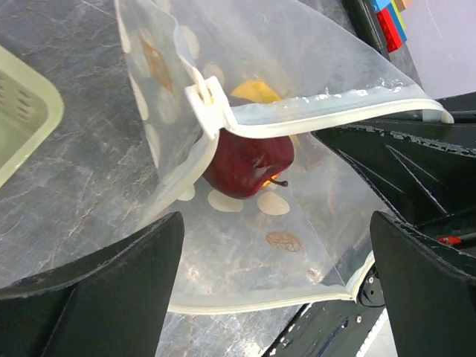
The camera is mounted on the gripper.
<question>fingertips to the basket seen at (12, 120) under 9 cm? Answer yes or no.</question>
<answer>No</answer>
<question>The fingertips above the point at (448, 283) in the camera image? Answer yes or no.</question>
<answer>Yes.</answer>
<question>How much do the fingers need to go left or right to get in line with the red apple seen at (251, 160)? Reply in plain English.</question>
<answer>The lateral move that lines the hand up with the red apple seen at (251, 160) is 2.0 cm to the left.</answer>
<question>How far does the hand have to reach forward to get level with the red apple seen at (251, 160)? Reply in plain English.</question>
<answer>The along-axis distance from the fingertips to the red apple seen at (251, 160) works out to 8.2 cm.</answer>
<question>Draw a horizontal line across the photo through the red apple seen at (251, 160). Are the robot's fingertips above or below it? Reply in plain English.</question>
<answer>The robot's fingertips appear below the red apple seen at (251, 160) in the photo.</answer>
